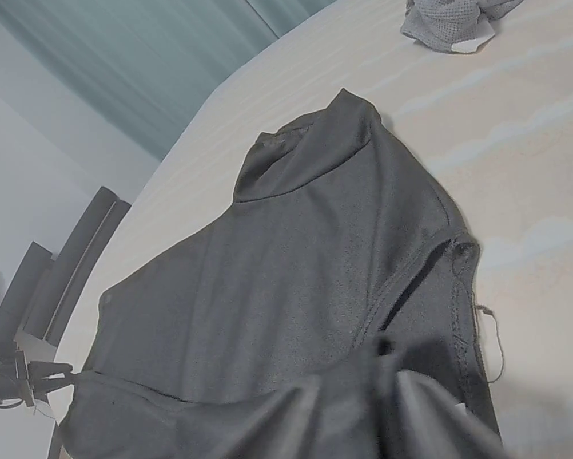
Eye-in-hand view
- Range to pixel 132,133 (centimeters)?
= 239.3
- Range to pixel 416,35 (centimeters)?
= 24.8
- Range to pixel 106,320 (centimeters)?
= 48.4
